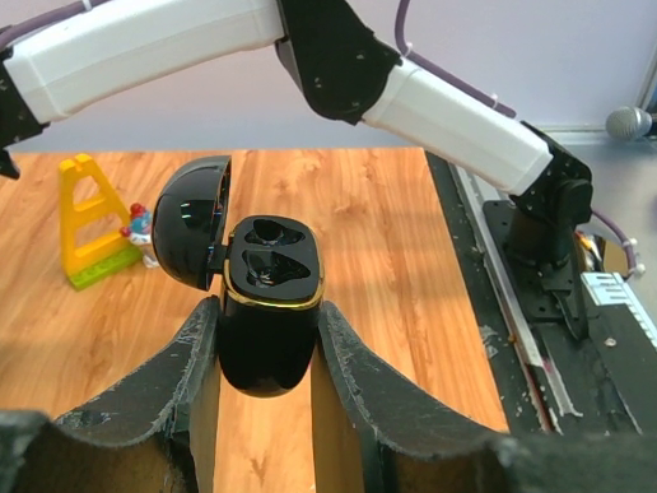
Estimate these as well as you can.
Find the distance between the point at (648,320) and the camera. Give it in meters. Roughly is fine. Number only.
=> 0.57
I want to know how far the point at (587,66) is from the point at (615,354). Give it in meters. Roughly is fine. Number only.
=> 0.48
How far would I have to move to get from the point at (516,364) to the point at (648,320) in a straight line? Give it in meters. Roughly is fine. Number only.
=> 0.15
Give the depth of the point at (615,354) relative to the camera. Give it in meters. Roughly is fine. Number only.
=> 0.53
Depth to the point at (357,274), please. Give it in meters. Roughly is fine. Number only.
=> 0.61
